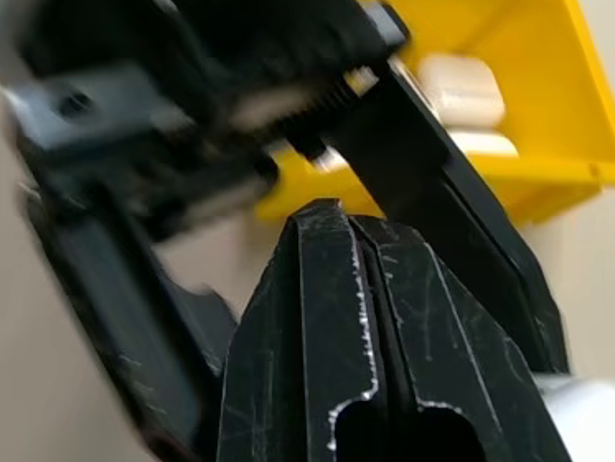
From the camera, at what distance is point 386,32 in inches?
5.37

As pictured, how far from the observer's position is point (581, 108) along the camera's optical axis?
329 mm

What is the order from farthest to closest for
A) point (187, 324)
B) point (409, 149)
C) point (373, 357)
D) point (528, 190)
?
point (528, 190) → point (409, 149) → point (187, 324) → point (373, 357)

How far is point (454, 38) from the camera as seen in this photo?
13.87 inches

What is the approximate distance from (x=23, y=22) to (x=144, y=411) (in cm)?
7.3

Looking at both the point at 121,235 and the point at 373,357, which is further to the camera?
the point at 121,235

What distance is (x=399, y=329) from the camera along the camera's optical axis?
0.218ft

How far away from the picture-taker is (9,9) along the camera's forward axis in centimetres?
11.1

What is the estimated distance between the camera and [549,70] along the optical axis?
13.47 inches

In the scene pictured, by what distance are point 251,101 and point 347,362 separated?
65mm

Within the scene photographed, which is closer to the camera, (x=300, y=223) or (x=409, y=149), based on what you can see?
(x=300, y=223)

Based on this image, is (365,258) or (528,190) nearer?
(365,258)

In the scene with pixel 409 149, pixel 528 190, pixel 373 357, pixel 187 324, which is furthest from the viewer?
pixel 528 190

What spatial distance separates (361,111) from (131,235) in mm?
65

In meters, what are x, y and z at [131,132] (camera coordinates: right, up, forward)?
(-0.028, 0.016, 0.104)

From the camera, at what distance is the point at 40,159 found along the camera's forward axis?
0.096 meters

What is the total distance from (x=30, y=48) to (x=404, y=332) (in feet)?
0.301

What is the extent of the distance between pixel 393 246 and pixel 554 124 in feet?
0.964

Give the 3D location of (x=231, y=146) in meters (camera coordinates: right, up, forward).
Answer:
(-0.015, 0.017, 0.125)

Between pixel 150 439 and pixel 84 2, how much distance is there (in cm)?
7.5

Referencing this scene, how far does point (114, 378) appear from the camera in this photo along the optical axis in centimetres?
9.2

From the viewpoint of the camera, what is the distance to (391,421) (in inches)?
2.48

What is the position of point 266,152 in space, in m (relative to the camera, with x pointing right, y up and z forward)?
(-0.009, 0.017, 0.140)
